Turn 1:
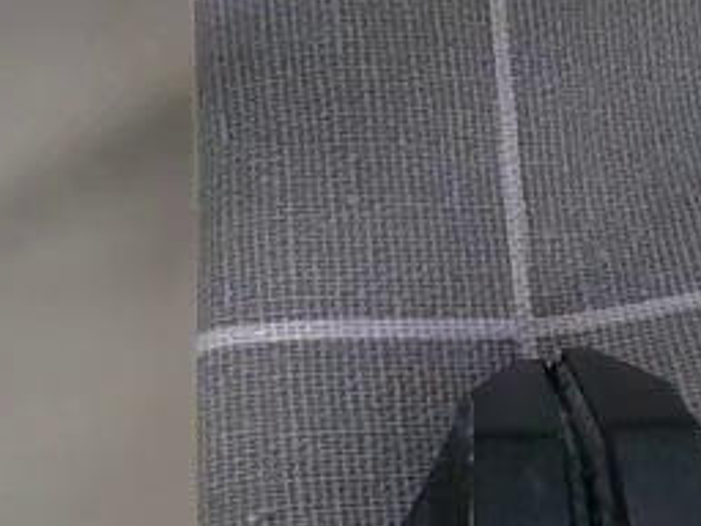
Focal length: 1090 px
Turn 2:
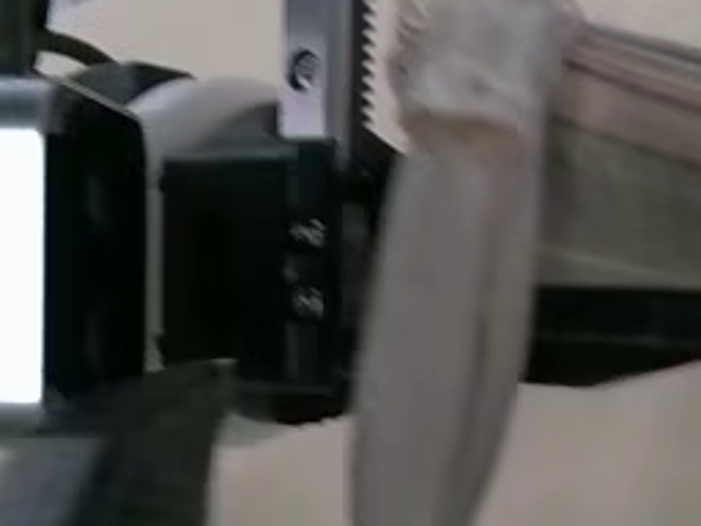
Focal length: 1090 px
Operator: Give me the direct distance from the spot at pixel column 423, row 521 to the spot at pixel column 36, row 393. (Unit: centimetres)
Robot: 4.5 cm or so.
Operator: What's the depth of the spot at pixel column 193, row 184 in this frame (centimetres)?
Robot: The depth is 15.7 cm.
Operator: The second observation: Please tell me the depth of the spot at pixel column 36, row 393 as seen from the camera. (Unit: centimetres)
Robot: Its depth is about 12.3 cm.
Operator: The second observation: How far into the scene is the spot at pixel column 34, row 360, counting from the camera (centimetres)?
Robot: The spot at pixel column 34, row 360 sits about 12.3 cm away.
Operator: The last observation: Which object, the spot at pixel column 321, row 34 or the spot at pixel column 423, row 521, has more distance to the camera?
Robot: The spot at pixel column 321, row 34, it's more distant.
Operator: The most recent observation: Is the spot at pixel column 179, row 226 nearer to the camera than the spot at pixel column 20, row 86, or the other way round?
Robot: Pretty sure it's the spot at pixel column 20, row 86.
